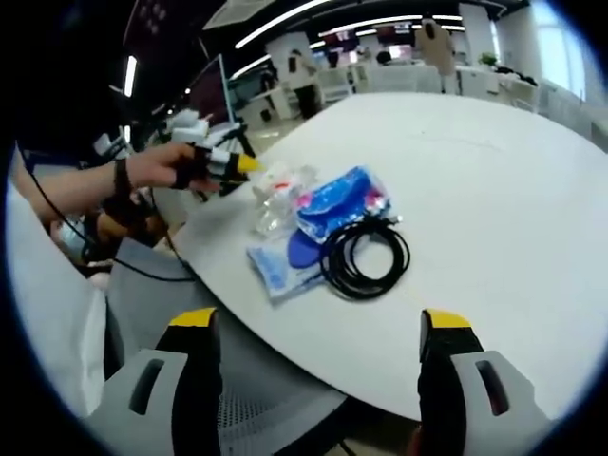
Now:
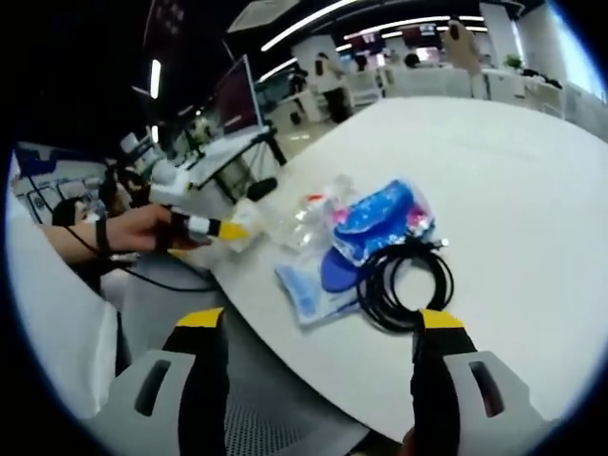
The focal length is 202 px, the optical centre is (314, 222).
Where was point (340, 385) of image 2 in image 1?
[311, 352]
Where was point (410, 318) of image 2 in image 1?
[370, 285]
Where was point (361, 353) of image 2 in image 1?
[328, 321]
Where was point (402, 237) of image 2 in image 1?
[360, 216]
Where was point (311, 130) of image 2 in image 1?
[281, 127]
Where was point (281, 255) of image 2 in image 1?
[251, 239]
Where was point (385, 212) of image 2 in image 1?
[344, 194]
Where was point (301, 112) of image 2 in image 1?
[272, 109]
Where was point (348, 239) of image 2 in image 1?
[311, 220]
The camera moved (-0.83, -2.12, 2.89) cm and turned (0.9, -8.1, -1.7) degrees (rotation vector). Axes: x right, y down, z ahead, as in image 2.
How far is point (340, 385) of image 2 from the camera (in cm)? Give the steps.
In image 1: (311, 352)
Lens distortion: too large to triangulate
Estimated depth ≈ 15.7 cm
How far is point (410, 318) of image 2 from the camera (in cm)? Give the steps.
In image 1: (370, 285)
Lens distortion: too large to triangulate
Estimated depth ≈ 17.5 cm
